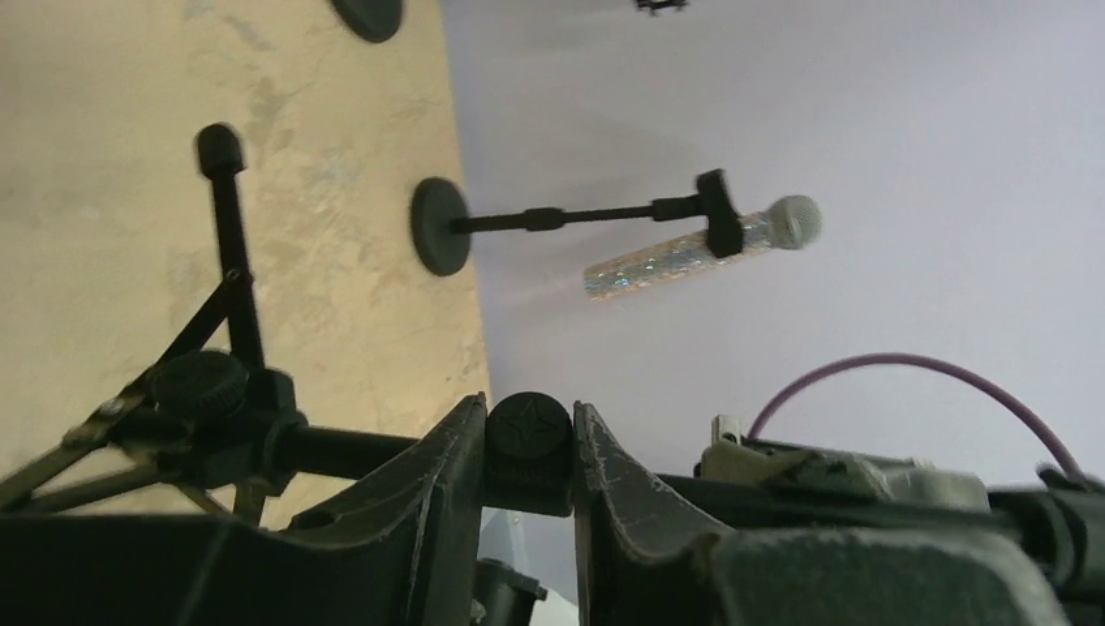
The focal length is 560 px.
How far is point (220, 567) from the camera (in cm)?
3.3
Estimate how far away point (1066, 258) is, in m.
0.540
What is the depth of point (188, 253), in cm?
35.4
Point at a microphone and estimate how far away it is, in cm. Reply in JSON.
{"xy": [785, 227], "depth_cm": 49.8}
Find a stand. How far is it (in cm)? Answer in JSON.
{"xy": [443, 224], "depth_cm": 61.4}
